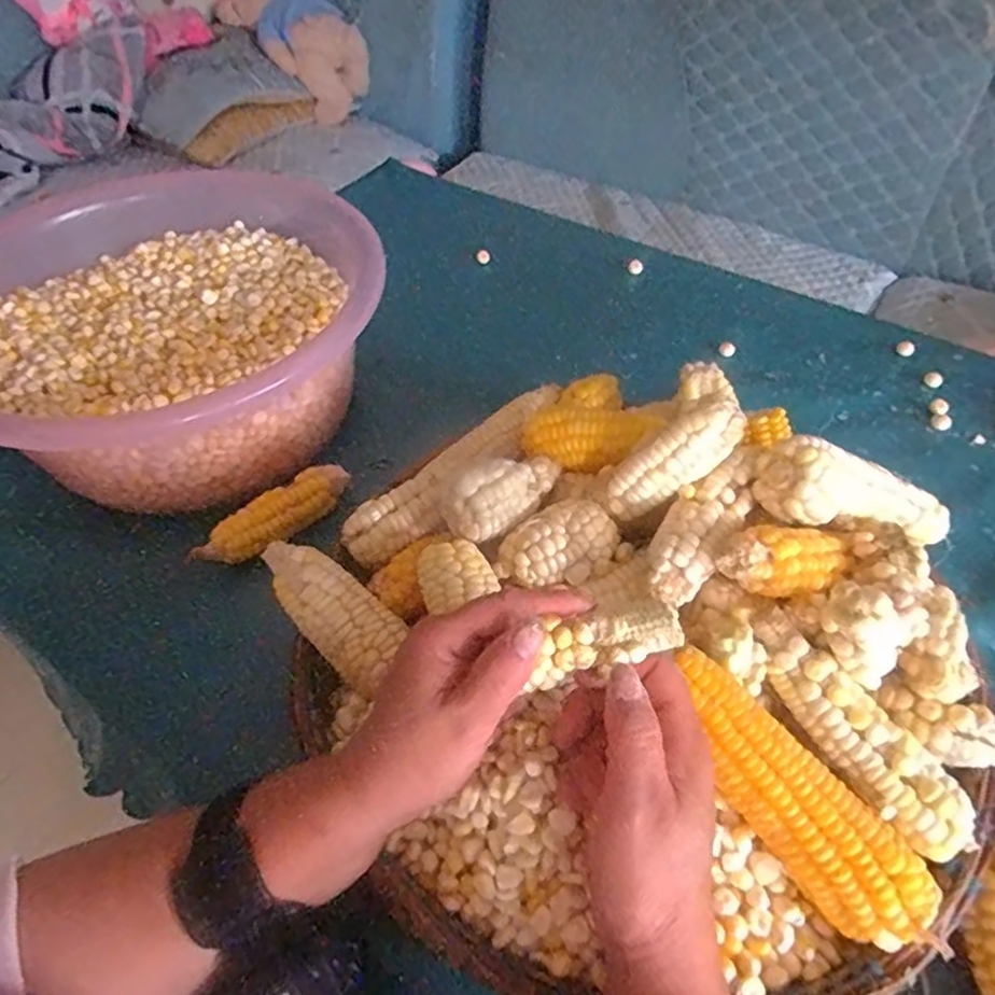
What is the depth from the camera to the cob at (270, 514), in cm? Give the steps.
Edge pixels: (201, 560), (348, 472)
Real span across the line of sight: about 12.5 cm
Span in the image = sqrt((348 - 201)^2 + (560 - 472)^2) = 171 px
Focal length: about 690 px
Distance from the camera = focal length * real span / span in the image = 690 * 12.5 / 171 = 50.4 cm
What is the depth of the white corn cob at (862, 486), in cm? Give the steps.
Edge pixels: (753, 476), (947, 508)
Real span across the line of sight: about 11.3 cm
Span in the image = sqrt((947 - 753)^2 + (508 - 476)^2) = 197 px
Distance from the camera = focal length * real span / span in the image = 690 * 11.3 / 197 = 39.6 cm
